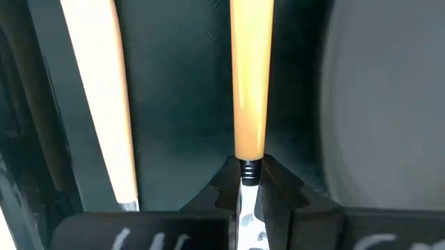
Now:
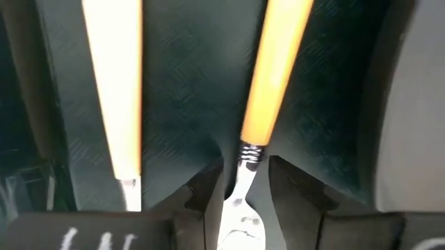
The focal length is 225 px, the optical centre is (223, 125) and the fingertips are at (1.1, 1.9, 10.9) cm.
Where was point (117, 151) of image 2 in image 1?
[115, 180]
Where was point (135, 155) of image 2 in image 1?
[131, 180]
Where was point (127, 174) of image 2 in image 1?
[127, 198]
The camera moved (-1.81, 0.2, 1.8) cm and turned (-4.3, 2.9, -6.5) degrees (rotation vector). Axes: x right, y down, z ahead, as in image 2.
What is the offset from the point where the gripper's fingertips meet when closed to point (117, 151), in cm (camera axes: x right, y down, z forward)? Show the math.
Match in image 1: (115, 180)
Lens distortion: small
With the camera's turn undone = (115, 180) rotated by (4.3, -2.9, 6.5) degrees = (98, 150)
Disparity in x = 98 - 117 = -19 px
Pixels from centre = 98 - 223 = -125 px
Depth = (focal length · move right - pixels from centre · move ahead) / disparity = (225 · (-1.81) - (-125) · 1.8) / (-19) = (-407.25 - (-225)) / (-19) = -182.25 / (-19) = 9.6 cm
Right of the camera = (x - centre x) · depth / focal length = (117 - 223) · 9.6 / 225 = -4.5 cm
Down from the camera = (y - centre y) · depth / focal length = (151 - 125) · 9.6 / 225 = 1.1 cm
From the fingertips = (right, down, depth) - fingertips = (-4.5, 1.1, 9.6) - (1.1, 1.9, 10.9) = (-5.6, -0.8, -1.3) cm
Would the fingertips close on that exact spot? no
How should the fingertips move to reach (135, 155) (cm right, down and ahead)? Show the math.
Match in image 1: (131, 180)
Lens distortion: small
With the camera's turn undone = (131, 180) rotated by (4.3, -2.9, 6.5) degrees = (114, 152)
Disparity in x = 114 - 135 = -21 px
Pixels from centre = 114 - 223 = -109 px
Depth = (focal length · move right - pixels from centre · move ahead) / disparity = (225 · (-1.81) - (-109) · 1.8) / (-21) = (-407.25 - (-196.2)) / (-21) = -211.05 / (-21) = 10.1 cm
Right of the camera = (x - centre x) · depth / focal length = (135 - 223) · 10.1 / 225 = -4.0 cm
Down from the camera = (y - centre y) · depth / focal length = (155 - 125) · 10.1 / 225 = 1.3 cm
From the fingertips = (right, down, depth) - fingertips = (-4.0, 1.3, 10.1) - (1.1, 1.9, 10.9) = (-5.1, -0.6, -0.8) cm
Would the fingertips close on that exact spot? no
